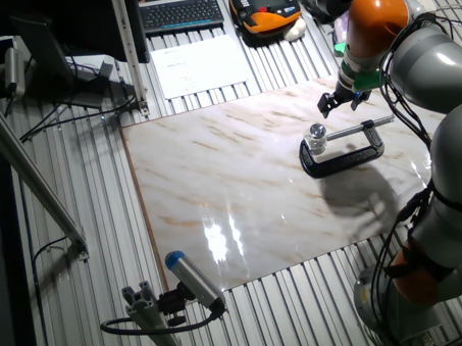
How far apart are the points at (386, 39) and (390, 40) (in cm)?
1.1
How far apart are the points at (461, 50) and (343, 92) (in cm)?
41.3
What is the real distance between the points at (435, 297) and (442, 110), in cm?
38.9
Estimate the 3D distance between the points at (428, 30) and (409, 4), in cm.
15.4
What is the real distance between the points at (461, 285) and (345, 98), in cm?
55.5
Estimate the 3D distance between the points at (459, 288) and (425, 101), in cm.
40.2
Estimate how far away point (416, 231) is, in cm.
95.2
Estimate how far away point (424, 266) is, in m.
0.931
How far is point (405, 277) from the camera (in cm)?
96.6
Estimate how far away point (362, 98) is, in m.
1.313
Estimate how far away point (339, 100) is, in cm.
126.6
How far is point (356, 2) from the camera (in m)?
0.986
